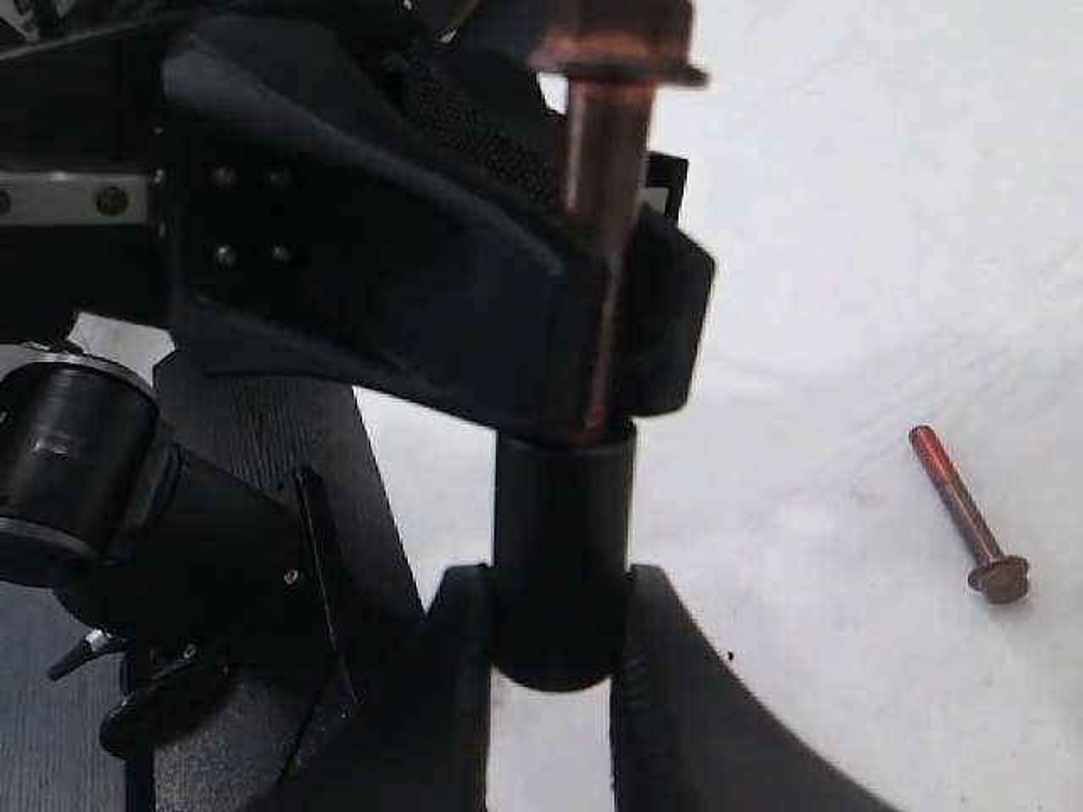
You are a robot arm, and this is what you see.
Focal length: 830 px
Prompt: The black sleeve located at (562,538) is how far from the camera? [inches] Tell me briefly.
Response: The depth of the black sleeve located at (562,538) is 3.9 inches.

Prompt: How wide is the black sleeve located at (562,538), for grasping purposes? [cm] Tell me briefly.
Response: The black sleeve located at (562,538) is roughly 1.7 centimetres across.

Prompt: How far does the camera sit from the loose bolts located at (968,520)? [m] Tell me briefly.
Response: The camera is separated from the loose bolts located at (968,520) by 0.305 metres.

